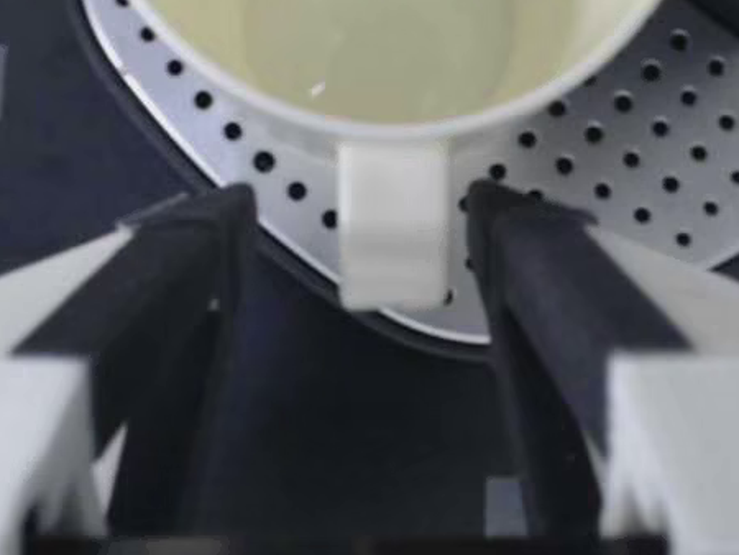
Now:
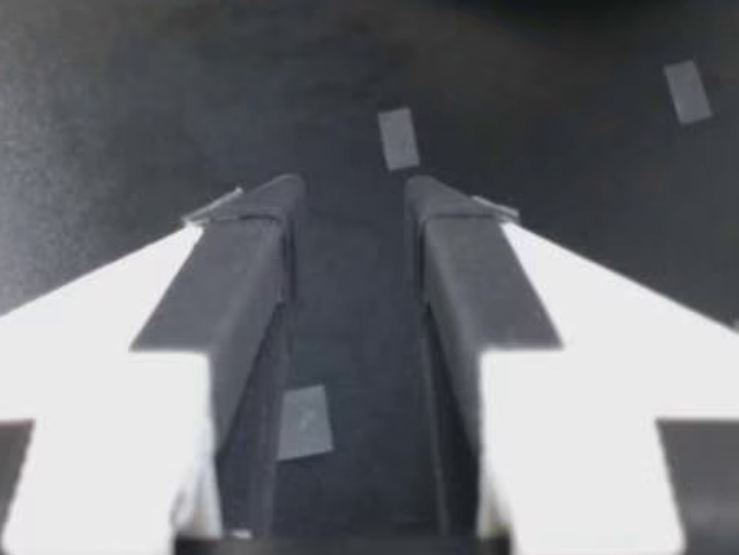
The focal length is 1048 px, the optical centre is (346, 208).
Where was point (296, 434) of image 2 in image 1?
out of view
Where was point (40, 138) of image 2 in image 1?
out of view
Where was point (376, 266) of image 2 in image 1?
out of view
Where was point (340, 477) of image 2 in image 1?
out of view
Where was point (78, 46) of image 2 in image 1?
out of view
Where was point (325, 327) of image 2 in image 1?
out of view
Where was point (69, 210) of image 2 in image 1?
out of view
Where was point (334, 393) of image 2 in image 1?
out of view
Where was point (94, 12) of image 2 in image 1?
out of view
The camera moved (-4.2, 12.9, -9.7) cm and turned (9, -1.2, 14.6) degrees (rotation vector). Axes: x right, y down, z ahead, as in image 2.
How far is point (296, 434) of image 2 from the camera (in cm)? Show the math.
Same point in image 1: out of view, so can't triangulate
Depth by eye ≈ 30.1 cm
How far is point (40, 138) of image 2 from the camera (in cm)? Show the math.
Same point in image 1: out of view, so can't triangulate
Depth by eye ≈ 33.0 cm
